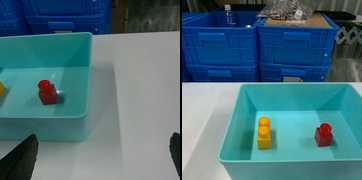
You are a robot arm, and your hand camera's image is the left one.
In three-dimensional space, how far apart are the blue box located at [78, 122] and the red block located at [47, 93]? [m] Best guess: 0.133 m.
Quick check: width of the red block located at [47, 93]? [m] My estimate is 0.038 m.
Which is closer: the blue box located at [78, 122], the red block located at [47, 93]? The blue box is closer.
